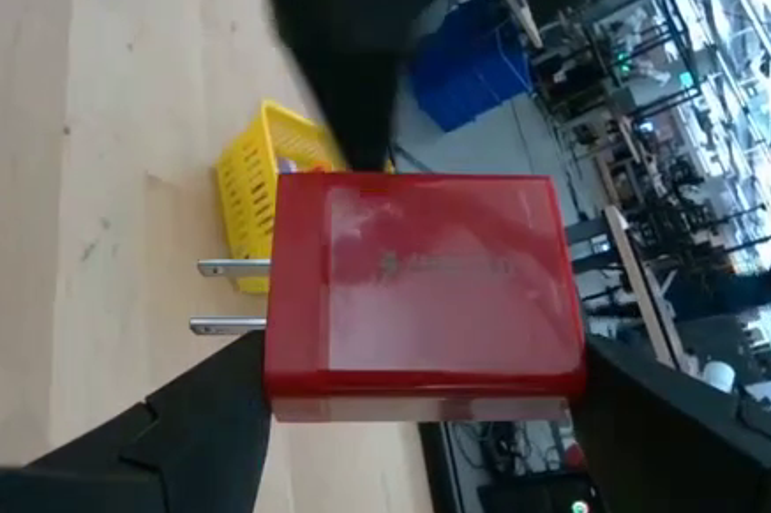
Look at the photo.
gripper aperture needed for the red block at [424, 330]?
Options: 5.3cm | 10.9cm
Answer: 5.3cm
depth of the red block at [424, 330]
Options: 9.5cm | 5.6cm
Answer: 9.5cm
